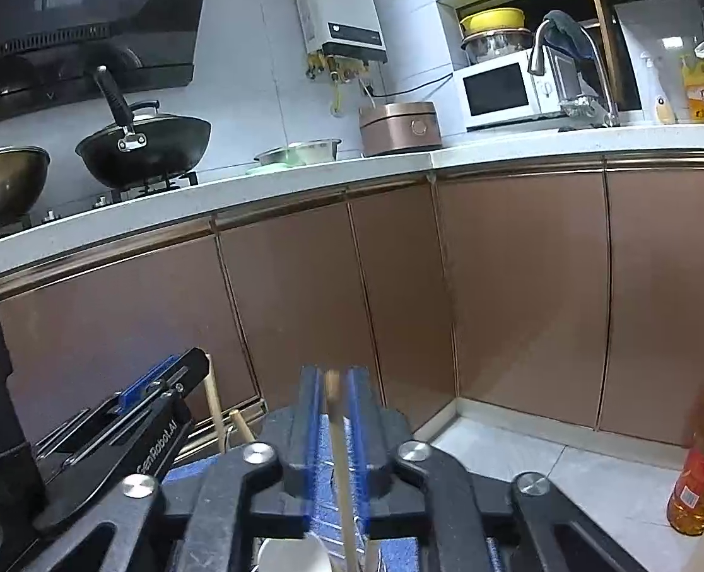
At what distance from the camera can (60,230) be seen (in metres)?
0.411

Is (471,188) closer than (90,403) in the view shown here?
No

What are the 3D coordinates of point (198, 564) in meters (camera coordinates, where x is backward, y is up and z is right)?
(-0.045, -0.043, -0.023)

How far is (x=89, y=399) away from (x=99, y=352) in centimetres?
7.6

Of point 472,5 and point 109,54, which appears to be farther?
point 472,5

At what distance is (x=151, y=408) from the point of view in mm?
133

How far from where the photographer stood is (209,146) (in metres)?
1.111

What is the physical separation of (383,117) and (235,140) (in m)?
0.515

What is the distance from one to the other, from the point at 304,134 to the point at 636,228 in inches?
44.61

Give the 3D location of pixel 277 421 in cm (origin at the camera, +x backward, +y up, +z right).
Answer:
(-9.1, -3.4, -1.8)

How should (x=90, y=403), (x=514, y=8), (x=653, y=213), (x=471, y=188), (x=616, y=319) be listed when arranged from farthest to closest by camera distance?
1. (x=514, y=8)
2. (x=471, y=188)
3. (x=616, y=319)
4. (x=653, y=213)
5. (x=90, y=403)

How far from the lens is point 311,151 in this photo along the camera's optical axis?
1.061m

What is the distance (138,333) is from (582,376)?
3.058 feet

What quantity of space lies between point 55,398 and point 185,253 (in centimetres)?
30.5

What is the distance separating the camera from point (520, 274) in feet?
2.828

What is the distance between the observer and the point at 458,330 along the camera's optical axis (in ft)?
3.465

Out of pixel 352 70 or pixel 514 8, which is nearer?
pixel 514 8

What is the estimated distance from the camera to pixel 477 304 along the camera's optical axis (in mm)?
982

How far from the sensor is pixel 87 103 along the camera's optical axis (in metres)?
0.826

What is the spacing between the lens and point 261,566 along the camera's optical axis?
0.534 feet

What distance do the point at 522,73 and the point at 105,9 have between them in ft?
4.250

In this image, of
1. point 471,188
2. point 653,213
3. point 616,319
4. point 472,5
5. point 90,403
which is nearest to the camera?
point 90,403

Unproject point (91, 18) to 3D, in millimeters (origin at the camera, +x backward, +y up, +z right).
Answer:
(-608, 650, -622)
